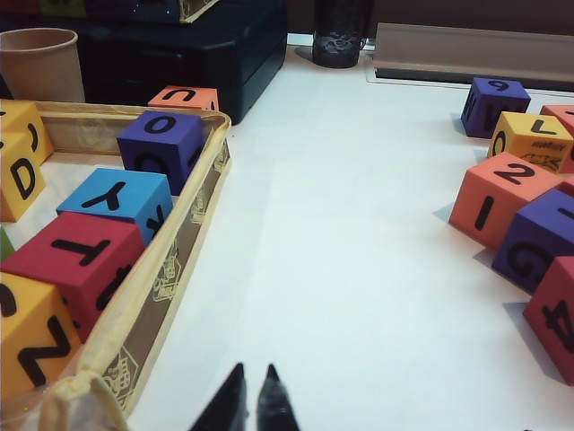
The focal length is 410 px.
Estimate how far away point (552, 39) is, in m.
0.620
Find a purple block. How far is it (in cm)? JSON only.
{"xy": [493, 96], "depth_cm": 42.8}
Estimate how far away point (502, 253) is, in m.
0.283
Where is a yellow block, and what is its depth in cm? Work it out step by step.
Location: (40, 341)
Edge pixels: (40, 282), (40, 385)
Size in the image = 385 - 282 = 103 px
Real size ≈ 5.1 cm
Depth = focal length * real size / size in the image = 410 * 5.1 / 103 = 20.3 cm
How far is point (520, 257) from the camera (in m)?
0.274
